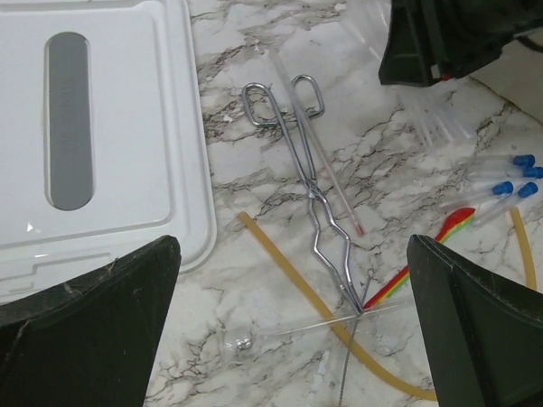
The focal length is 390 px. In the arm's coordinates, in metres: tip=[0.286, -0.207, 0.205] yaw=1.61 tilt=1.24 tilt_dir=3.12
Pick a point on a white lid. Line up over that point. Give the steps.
White lid: at (11, 245)
Where the gripper would land: (269, 298)
Offset right in the picture ~ -0.197 m
Offset up in the picture ~ 0.035 m
Picture right, in the arm's axes = (cos(yaw), sin(yaw)) = (cos(1.61), sin(1.61)) = (-0.039, 0.999)
Picture up, in the arm's axes = (-sin(yaw), cos(yaw)) = (-0.999, -0.039)
Move = offset right * picture right + offset up * picture up = -0.197 * (-0.039, 0.999) + 0.035 * (-0.999, -0.039) = (-0.027, -0.198) m
New position = tip + move = (0.286, -0.207) + (-0.027, -0.198) = (0.259, -0.405) m
Distance to move = sqrt((-0.027)**2 + (-0.198)**2) = 0.200 m
Lined up already (within 0.02 m)? 0.200 >= 0.02, so no
